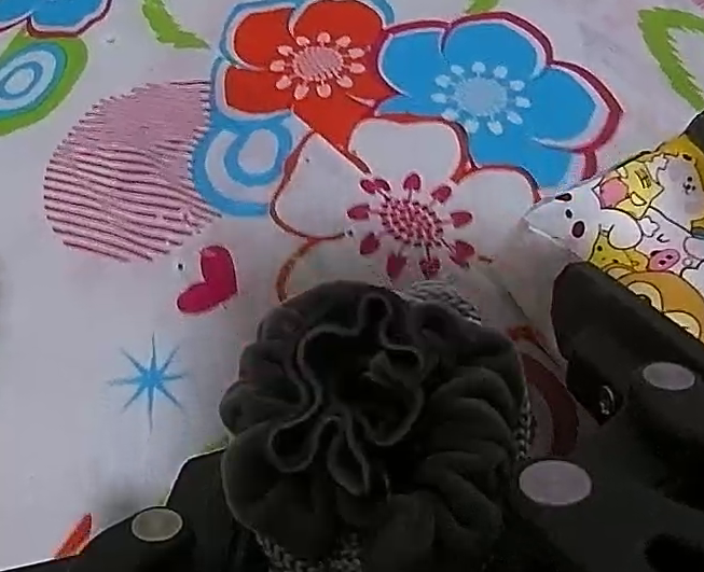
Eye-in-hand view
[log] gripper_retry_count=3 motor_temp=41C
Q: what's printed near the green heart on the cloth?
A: the heart on the cloth is actually pinkish red, and there's a blue starburst below it and a striped circle above it.
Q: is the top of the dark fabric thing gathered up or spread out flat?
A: gathered up
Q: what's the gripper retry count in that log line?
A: the gripper retry count is 3.
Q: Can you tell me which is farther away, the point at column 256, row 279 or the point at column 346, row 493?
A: the point at column 256, row 279
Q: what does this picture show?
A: a close view of a dark, ruffled fabric bundle between black gripper parts, over a white cloth with colourful flowers and with a cartoon animal print off to the right.
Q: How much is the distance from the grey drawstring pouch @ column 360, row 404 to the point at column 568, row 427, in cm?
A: 7 centimetres
